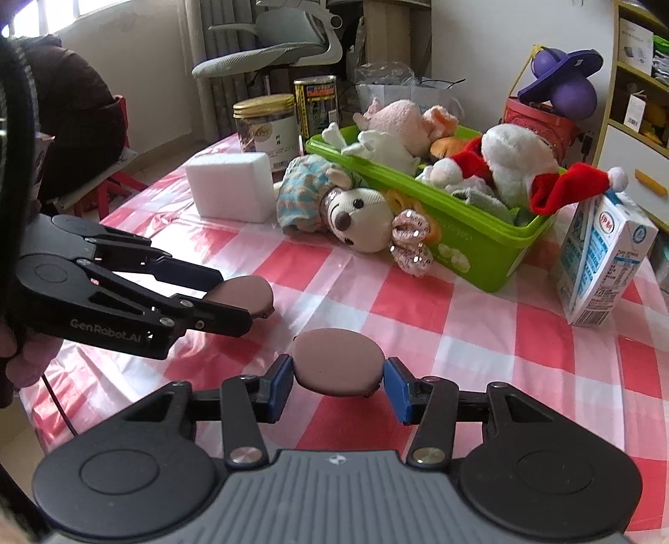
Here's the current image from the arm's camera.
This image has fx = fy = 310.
### In terms of depth, which comes first from the camera: the milk carton @ (602, 264) or pixel (94, 173)?
The milk carton @ (602, 264)

### I'd like the distance from the camera to pixel (309, 488).
About 4.7 centimeters

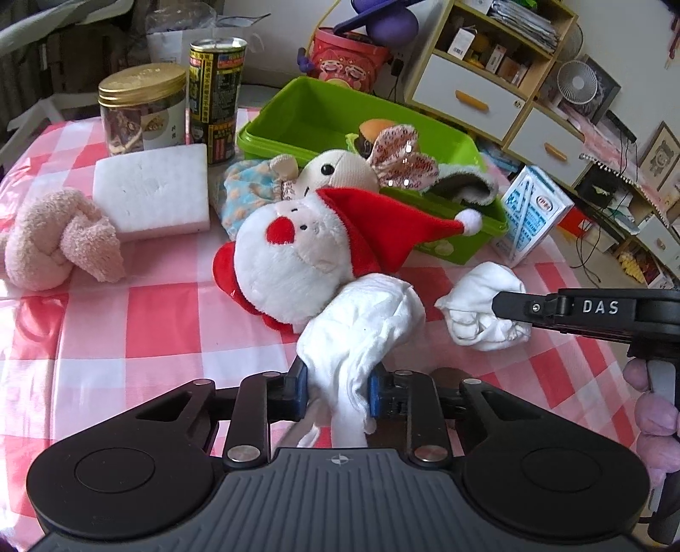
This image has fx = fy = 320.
### In terms of depth, which comes first from the camera: pixel (318, 105) or the santa plush @ (296, 254)?
The santa plush @ (296, 254)

### I'd like the distance from the camera to the long white cloth @ (360, 331).
About 13.1 centimeters

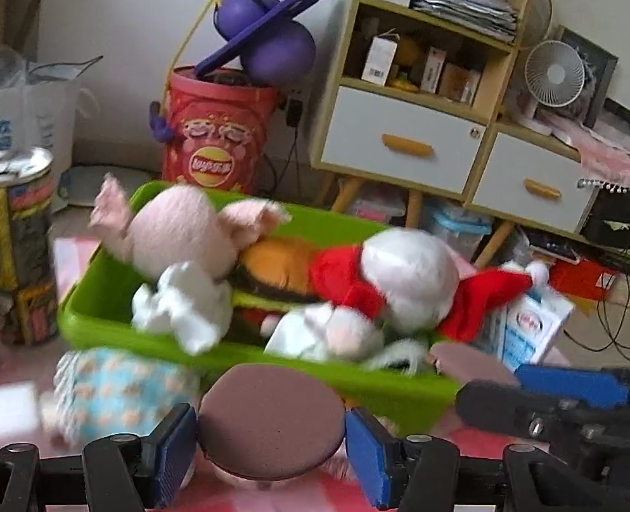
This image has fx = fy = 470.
### In terms of depth, which comes first from the camera: pixel (319, 206) or pixel (512, 357)?
Pixel (512, 357)

### I'd like the distance from the camera to pixel (175, 123).
About 104.5 centimeters

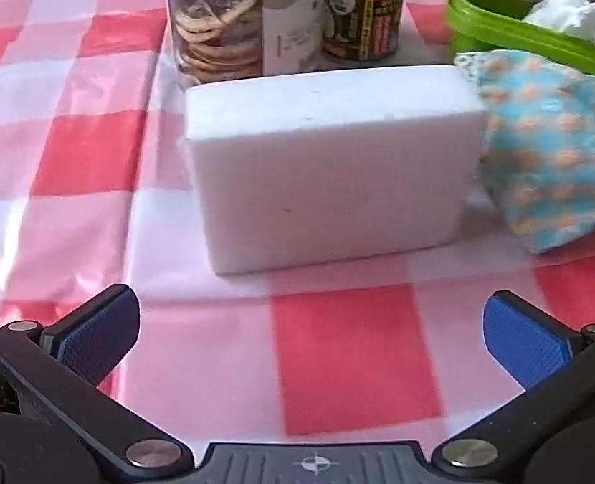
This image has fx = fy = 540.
### In terms of depth, which comes first from the camera: pixel (567, 419) or pixel (328, 287)?
Pixel (567, 419)

### I'd like the distance from the camera to pixel (272, 312).
About 19.8 centimeters

